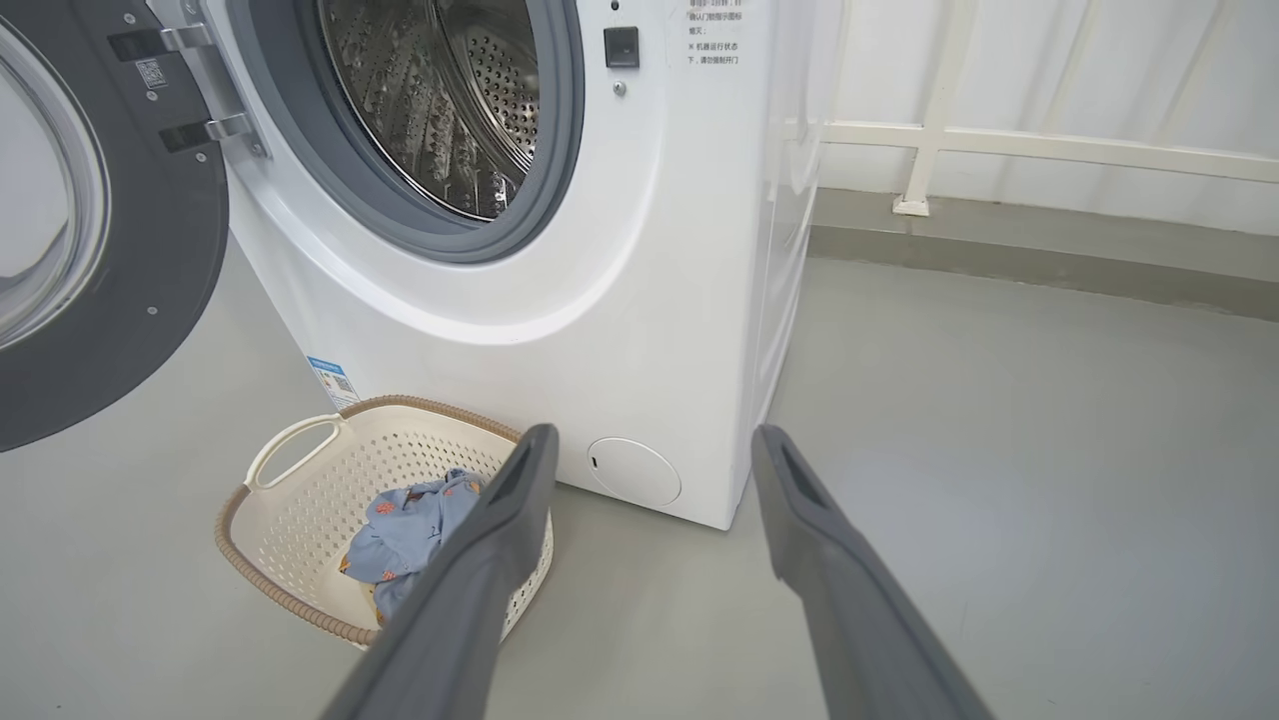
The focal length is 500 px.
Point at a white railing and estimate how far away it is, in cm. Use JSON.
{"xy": [930, 136], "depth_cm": 93.3}
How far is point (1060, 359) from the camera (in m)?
0.75
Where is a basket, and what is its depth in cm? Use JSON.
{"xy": [291, 521], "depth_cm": 49.1}
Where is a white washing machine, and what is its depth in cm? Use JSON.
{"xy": [553, 196], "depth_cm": 37.1}
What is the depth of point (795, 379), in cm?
74.1
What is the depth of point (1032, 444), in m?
0.61
